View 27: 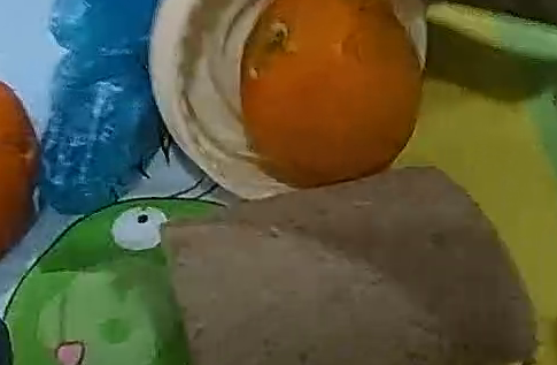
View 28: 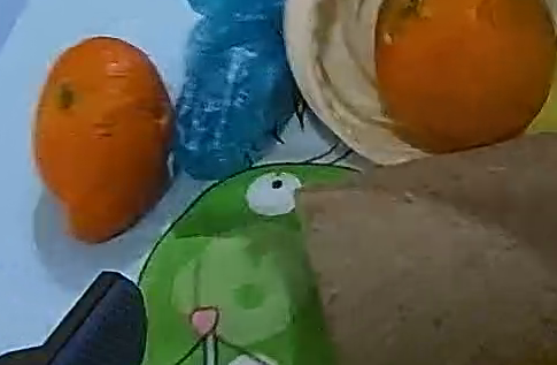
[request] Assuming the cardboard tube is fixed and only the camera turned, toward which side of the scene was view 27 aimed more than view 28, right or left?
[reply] right
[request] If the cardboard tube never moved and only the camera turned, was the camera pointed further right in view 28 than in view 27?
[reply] no
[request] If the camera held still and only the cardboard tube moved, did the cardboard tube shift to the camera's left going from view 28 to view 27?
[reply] yes
